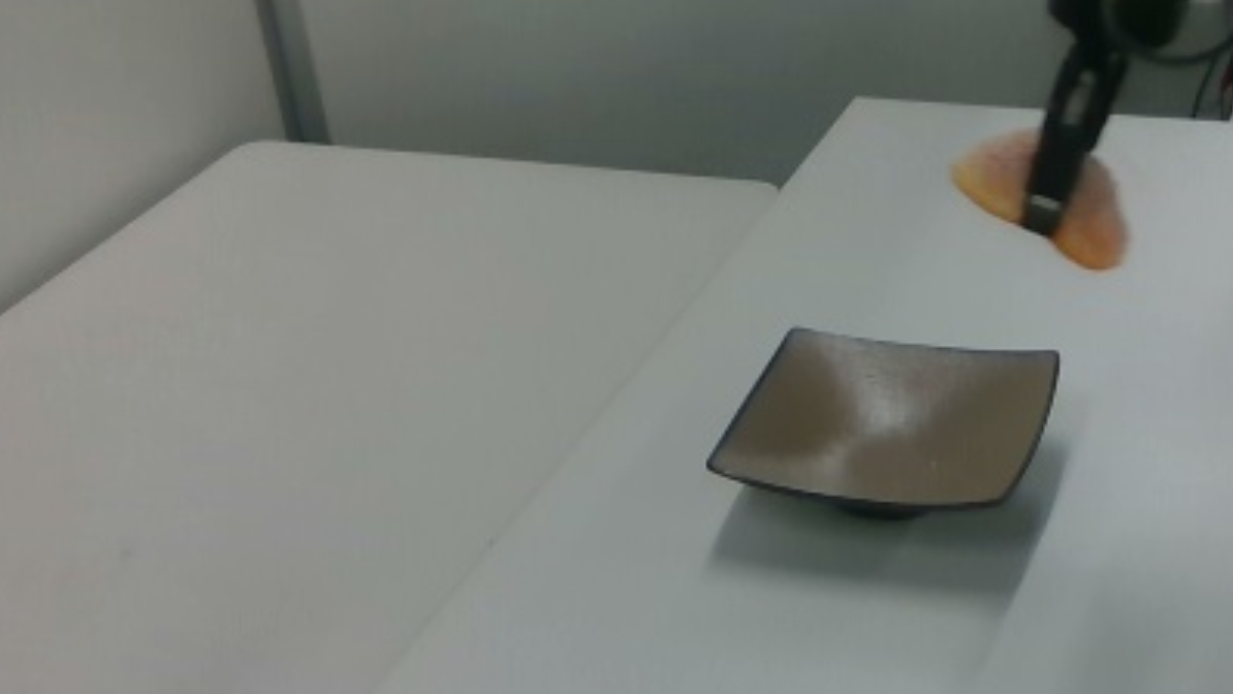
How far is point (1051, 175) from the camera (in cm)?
107.3
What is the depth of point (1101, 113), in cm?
106.4
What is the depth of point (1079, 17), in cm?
102.3
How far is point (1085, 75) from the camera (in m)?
1.037
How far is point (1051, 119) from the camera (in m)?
1.030
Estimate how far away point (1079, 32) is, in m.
1.026
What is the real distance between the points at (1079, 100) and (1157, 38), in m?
0.052
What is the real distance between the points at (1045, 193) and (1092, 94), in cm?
7.7
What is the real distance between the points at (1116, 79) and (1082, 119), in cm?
4.7
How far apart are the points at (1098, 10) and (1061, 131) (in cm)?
6.5
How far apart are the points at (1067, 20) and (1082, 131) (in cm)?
6.2
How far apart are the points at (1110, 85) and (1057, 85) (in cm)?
2.9
